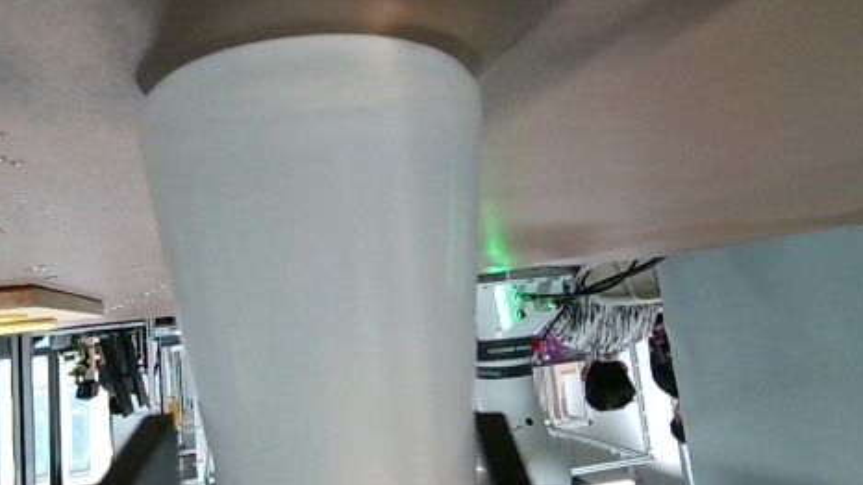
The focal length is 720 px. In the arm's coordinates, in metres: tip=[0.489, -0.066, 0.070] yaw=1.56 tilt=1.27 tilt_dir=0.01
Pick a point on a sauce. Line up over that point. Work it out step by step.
Sauce: pixel (325, 341)
Going straight down, the gripper lands at: (302, 124)
Error right in the image: about 0.005 m
Error up in the image: about 0.052 m, ignoring height (the point only appears below the landing spot because of the viewpoint)
Image right, in the arm's axes = (cos(yaw), sin(yaw)) = (cos(1.56), sin(1.56)) = (0.011, 1.000)
Image up, in the arm's axes = (-sin(yaw), cos(yaw)) = (-1.000, 0.011)
Move = error right * image right + error up * image up = 0.005 * (0.011, 1.000) + 0.052 * (-1.000, 0.011) = (-0.052, 0.006) m
Goal = tip + move = (0.489, -0.066) + (-0.052, 0.006) = (0.437, -0.060) m
Distance to move = sqrt((-0.052)^2 + 0.006^2) = 0.052 m
Lined up already (within 0.02 m)? 0.052 >= 0.02, so no
